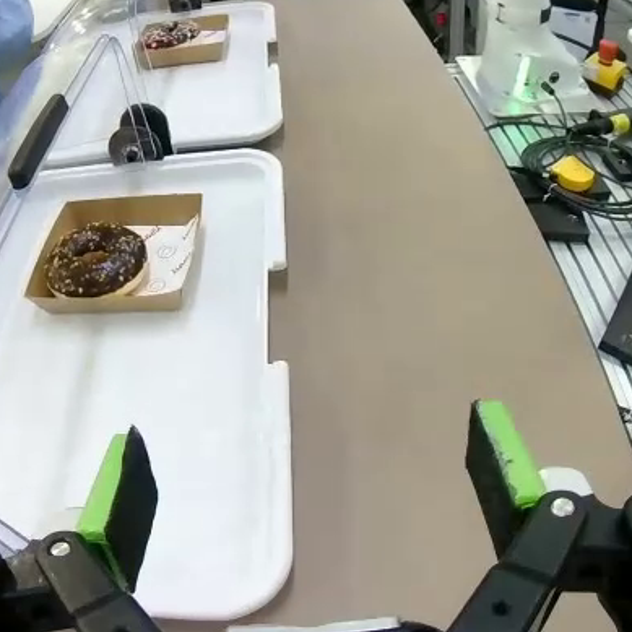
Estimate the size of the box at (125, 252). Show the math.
True size ≈ 14.7 cm
Edges: (38, 255), (196, 251)
Size in the image = √((196 − 38)² + (255 − 251)²) = 158 px
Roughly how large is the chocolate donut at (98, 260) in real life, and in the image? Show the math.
True size ≈ 9.0 cm
Edges: (47, 259), (147, 259)
Size in the image = 147 − 47 = 100 px
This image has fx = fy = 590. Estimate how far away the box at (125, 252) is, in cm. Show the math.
Distance from the camera = focal length × true size / size in the image = 590 × 14.7 / 158 = 54.9 cm
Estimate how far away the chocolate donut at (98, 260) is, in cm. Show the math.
Distance from the camera = focal length × true size / size in the image = 590 × 9.0 / 100 = 53.1 cm
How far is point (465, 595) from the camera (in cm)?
29.7
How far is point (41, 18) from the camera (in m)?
1.176
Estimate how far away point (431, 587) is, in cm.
30.4
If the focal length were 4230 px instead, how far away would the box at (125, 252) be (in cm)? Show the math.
Distance from the camera = focal length × true size / size in the image = 4230 × 14.7 / 158 = 393.6 cm
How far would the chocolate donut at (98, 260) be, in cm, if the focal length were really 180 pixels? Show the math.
Distance from the camera = focal length × true size / size in the image = 180 × 9.0 / 100 = 16.2 cm
